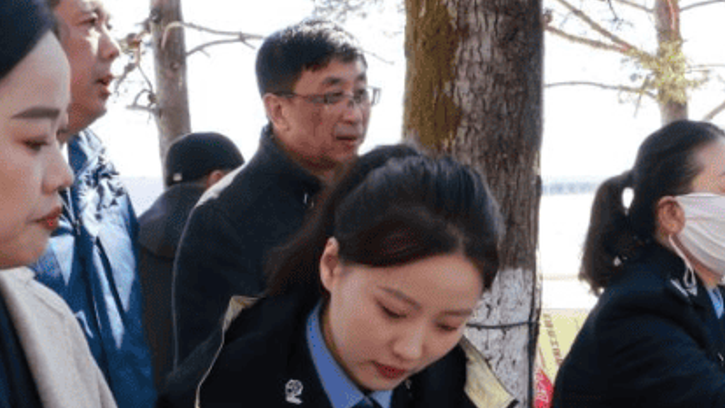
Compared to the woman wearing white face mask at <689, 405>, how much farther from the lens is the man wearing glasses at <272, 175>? Approximately 0.45 m.
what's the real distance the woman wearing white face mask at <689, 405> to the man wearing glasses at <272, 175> 0.91 m or so.
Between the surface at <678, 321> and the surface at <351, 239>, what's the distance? Looks like 0.78 m.
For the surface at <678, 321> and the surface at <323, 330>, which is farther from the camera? It's the surface at <678, 321>.
